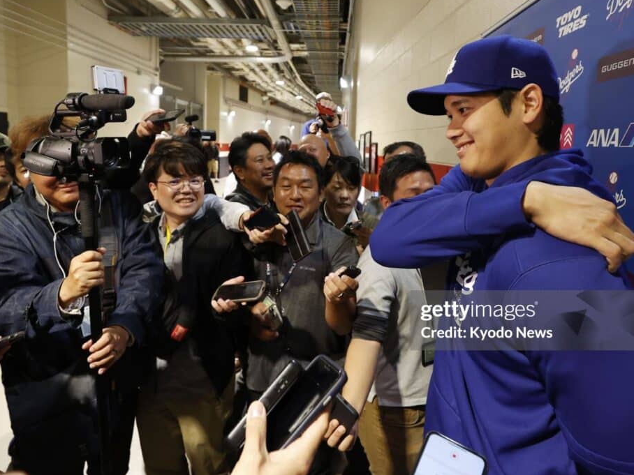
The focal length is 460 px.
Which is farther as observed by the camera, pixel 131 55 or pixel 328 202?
pixel 131 55

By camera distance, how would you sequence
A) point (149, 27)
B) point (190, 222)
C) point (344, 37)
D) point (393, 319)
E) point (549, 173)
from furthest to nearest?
point (344, 37) → point (149, 27) → point (190, 222) → point (393, 319) → point (549, 173)

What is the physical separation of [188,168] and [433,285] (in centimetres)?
113

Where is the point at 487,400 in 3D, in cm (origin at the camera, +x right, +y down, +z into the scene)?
(32, 30, 84)

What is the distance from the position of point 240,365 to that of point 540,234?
6.14ft

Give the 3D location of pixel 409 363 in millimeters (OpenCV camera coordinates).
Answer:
(311, 422, 1535)

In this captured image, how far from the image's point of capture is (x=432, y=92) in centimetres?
93

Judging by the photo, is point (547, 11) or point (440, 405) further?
point (547, 11)

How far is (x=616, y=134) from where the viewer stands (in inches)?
44.9

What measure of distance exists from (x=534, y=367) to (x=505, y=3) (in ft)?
5.92

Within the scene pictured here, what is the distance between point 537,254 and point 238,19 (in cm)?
979

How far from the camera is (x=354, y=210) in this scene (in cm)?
299

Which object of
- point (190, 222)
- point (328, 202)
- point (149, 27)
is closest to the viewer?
point (190, 222)

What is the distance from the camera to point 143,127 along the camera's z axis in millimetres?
1929

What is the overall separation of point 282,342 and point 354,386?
0.56 metres

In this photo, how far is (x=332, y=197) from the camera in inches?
109

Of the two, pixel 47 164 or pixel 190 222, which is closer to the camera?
pixel 47 164

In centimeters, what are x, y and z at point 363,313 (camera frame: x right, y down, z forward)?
(14, 23, 139)

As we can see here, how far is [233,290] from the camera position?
1605 millimetres

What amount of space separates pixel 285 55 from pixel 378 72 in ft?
24.4

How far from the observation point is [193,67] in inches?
648

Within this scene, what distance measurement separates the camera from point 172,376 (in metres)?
1.80

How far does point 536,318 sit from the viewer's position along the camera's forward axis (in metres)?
0.73
